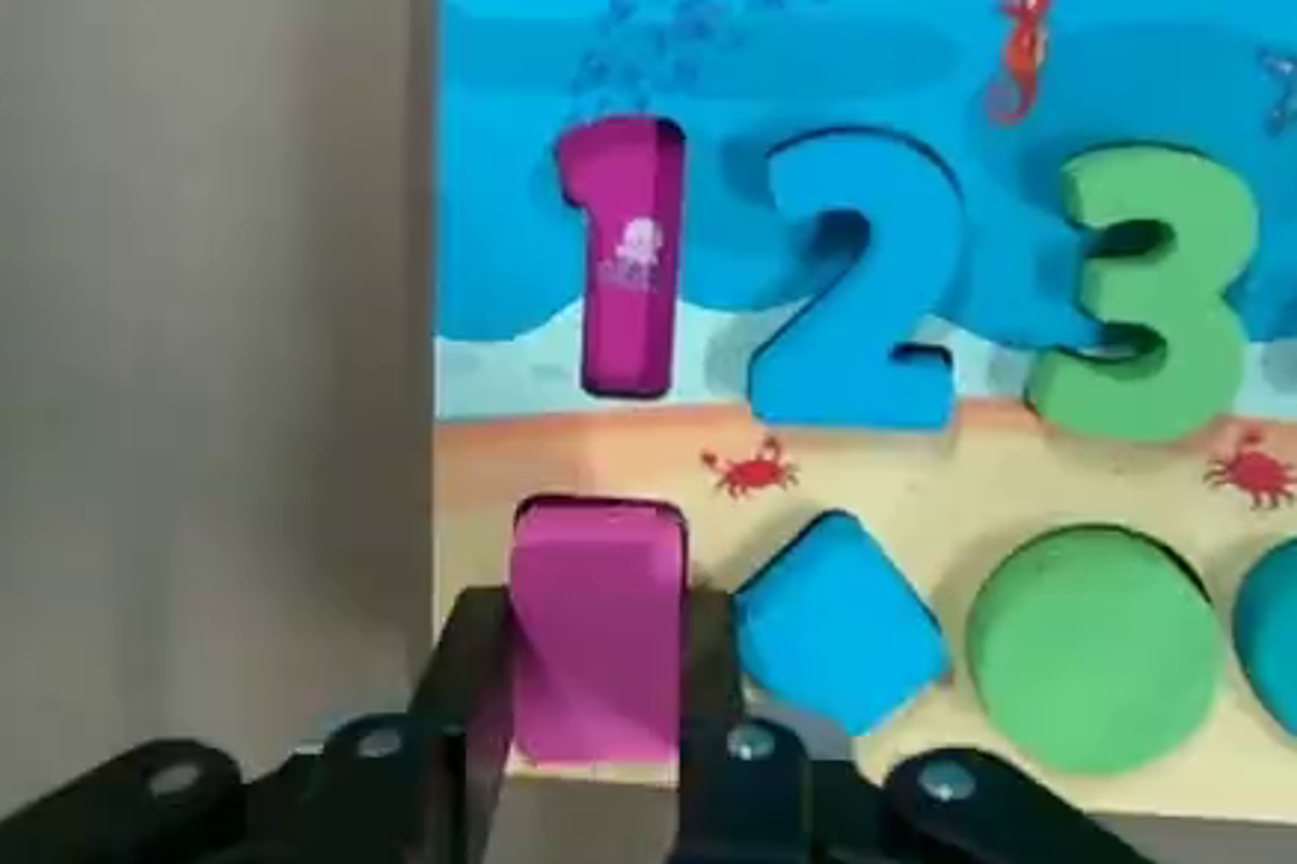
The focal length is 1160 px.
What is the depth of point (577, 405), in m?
0.17
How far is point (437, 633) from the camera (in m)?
0.18
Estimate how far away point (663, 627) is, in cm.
15.0
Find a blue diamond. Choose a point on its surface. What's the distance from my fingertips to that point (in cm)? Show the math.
Where the fingertips would meet: pixel (600, 651), depth ≈ 15.6 cm
Blue diamond: pixel (835, 622), depth ≈ 16.9 cm
Ahead = object depth - fingertip depth = 16.9 - 15.6 = 1.3 cm
Right of the fingertips ≈ 3.4 cm
Down from the fingertips ≈ 0.0 cm
Distance = sqrt(ahead^2 + right^2 + down^2) = sqrt(1.3^2 + 3.4^2 + 0.0^2) = 3.6 cm
